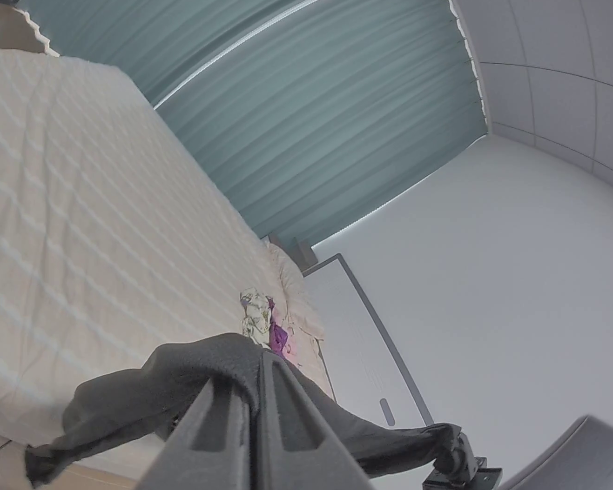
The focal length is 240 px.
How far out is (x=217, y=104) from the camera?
1.45 meters

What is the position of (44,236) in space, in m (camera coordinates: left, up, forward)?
(0.449, 0.009, 0.264)

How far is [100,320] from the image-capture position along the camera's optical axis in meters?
0.32

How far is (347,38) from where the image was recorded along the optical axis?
4.695 feet

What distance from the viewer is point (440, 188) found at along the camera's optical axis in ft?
6.81

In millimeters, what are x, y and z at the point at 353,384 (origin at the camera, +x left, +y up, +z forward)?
(-296, -790, 1297)

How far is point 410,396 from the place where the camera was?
1.12m

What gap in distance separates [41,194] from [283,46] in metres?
1.71

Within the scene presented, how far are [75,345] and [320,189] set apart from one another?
198.1cm

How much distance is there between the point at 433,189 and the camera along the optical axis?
6.909 ft

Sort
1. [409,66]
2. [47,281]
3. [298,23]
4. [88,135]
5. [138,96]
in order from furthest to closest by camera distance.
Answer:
1. [409,66]
2. [298,23]
3. [138,96]
4. [88,135]
5. [47,281]

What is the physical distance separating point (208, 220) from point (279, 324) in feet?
1.90

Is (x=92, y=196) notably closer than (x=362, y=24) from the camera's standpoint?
Yes

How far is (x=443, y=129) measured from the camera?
204.9 cm

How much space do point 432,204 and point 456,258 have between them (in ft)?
2.01

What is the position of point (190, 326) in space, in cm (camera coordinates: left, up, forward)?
(29.3, -21.9, 56.4)

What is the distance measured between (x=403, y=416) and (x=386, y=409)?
9.9 cm

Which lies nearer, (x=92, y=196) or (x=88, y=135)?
(x=92, y=196)

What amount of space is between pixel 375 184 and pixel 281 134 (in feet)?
3.21

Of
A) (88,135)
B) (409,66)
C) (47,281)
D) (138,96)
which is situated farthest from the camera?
(409,66)

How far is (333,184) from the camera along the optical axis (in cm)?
206.4

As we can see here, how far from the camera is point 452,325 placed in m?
1.29
